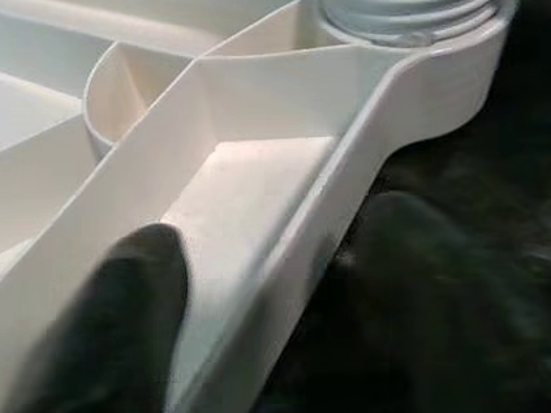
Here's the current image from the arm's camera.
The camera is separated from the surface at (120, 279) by 3 in.
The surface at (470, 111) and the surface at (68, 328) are 5 in apart.
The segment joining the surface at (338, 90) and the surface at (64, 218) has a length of 3 in.
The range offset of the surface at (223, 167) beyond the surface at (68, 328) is 3 in.
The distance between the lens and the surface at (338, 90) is 5 in.
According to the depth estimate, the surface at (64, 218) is 5 in from the camera.
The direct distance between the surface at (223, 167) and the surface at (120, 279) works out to 3 in.
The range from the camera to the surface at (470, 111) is 6 in.
